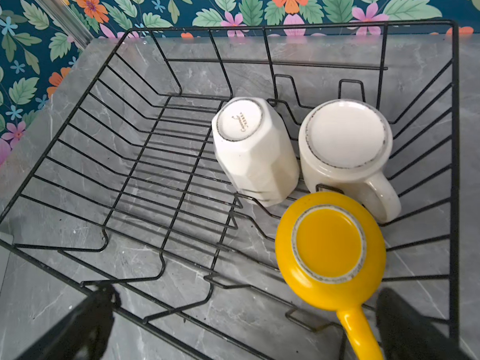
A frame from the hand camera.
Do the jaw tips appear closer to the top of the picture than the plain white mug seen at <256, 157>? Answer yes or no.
no
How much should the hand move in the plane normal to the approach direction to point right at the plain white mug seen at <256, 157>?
right: 1.7 centimeters / down: 2.9 centimeters
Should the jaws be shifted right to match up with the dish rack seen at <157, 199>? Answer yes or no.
no
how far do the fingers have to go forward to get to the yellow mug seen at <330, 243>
8.0 centimeters
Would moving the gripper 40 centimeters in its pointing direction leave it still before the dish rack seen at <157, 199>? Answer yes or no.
no
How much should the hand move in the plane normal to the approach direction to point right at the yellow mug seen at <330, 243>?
right: 6.5 centimeters / down: 5.5 centimeters
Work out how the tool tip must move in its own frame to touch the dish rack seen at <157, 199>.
left: 12.3 centimeters / down: 16.1 centimeters / forward: 27.1 centimeters
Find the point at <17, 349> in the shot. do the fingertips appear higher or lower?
higher
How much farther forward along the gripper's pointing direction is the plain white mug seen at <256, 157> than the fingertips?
15.2 centimeters
